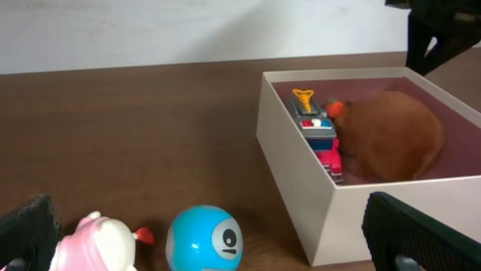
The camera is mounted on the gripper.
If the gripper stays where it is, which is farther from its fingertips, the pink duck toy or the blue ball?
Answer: pink duck toy
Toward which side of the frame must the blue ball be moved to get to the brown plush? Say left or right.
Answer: right
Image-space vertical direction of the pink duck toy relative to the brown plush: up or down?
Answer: down
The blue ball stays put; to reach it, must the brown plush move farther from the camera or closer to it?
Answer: closer
